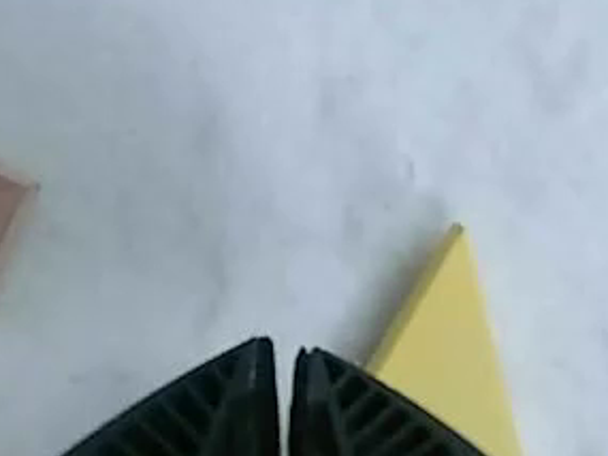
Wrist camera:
**How far does the yellow triangle at pixel [444, 352] lie from the point of view of this shot?
(A) 4.0 inches (B) 8.1 inches (C) 5.7 inches (D) 2.8 inches**
C

**Does pixel [73, 239] sit beyond the 15 inches mark from the camera?
(A) Yes (B) No**
B

**Along the viewing direction, how far away is pixel [325, 433]?
(A) 3.1 inches (B) 1.4 inches (C) 4.5 inches (D) 2.1 inches**
C

**Tell me the distance from the camera to pixel [368, 67].
(A) 5.7 inches (B) 12.1 inches**
A

**Where along the depth axis is pixel [139, 41], counting from the camera?
(A) 2.3 inches (B) 3.7 inches (C) 5.7 inches**
C

**Please tell me the depth of pixel [493, 324] as seen from the camera.
(A) 5.8 inches (B) 8.2 inches**
A

**Estimate depth: pixel [154, 3].
(A) 25.4 inches (B) 12.0 inches (C) 5.7 inches**
C

**Looking at this photo, what's the depth of pixel [124, 71]?
(A) 4.1 inches (B) 5.8 inches**
B

